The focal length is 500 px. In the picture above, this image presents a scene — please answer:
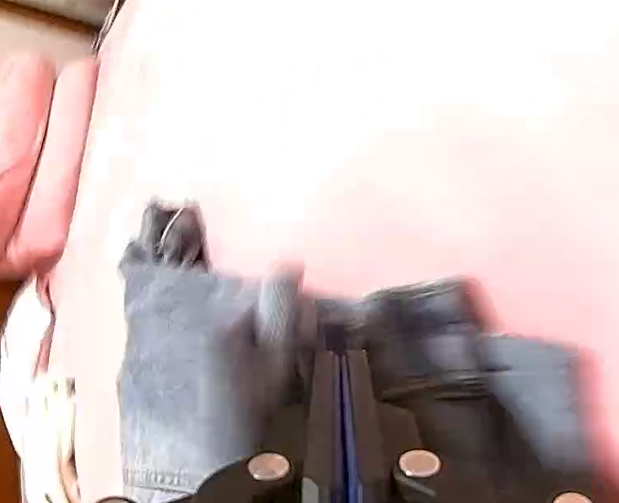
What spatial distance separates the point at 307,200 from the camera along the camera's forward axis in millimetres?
199

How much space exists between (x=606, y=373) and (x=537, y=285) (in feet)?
0.088

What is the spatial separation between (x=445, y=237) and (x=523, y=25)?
63mm

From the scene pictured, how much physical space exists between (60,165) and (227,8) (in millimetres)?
1195

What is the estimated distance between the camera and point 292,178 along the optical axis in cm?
21.4

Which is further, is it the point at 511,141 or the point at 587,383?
the point at 511,141

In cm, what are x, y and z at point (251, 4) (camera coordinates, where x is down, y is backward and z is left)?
(-16.2, -29.9, 3.9)

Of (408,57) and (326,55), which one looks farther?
(326,55)

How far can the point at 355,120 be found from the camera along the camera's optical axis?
0.179 m

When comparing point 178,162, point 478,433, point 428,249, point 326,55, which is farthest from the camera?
point 178,162

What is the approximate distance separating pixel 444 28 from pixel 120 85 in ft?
2.449

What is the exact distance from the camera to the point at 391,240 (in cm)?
15.3

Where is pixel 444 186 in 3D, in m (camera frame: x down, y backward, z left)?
(-0.018, -0.137, -0.038)

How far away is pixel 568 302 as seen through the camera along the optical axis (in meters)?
0.098

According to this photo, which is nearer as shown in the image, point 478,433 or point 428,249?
point 478,433

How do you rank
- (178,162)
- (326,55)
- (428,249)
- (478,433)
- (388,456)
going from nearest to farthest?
(388,456), (478,433), (428,249), (326,55), (178,162)

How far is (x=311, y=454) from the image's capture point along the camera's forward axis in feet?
0.265

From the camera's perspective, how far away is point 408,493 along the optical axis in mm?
73

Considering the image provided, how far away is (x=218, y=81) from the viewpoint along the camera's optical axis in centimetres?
32.2

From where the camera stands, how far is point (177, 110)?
0.403 meters

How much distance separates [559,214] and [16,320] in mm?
1391

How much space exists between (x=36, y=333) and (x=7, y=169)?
0.504 meters

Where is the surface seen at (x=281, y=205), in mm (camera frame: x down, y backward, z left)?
(-20, -219, 12)
